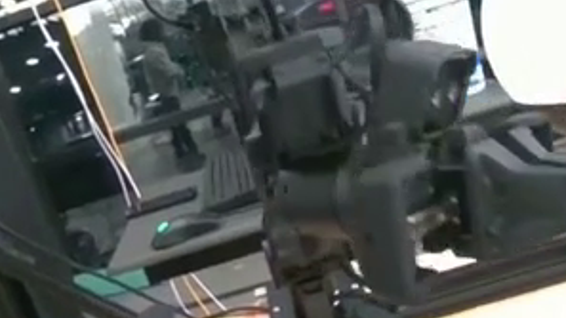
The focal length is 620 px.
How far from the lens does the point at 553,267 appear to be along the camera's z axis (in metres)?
0.765

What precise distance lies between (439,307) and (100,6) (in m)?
3.220

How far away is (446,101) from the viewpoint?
337 mm

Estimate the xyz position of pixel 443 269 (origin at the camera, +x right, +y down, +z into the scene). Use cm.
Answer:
(21.0, 14.9, 84.1)

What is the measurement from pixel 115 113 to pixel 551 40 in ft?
11.129

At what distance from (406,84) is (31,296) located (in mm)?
606

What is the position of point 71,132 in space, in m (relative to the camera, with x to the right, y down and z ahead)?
(-1.276, -0.161, 3.645)

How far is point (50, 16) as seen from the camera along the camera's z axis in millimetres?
3526

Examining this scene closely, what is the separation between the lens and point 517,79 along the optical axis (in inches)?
19.42

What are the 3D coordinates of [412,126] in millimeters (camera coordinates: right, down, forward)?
(64, -15, 326)

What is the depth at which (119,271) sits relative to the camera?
3.741ft

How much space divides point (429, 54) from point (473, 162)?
72 mm

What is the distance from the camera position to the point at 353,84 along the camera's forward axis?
1.200ft

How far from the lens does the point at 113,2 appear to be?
3538mm

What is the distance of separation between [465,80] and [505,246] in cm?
9.9

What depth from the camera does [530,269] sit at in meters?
0.771

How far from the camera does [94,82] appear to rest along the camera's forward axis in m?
3.601
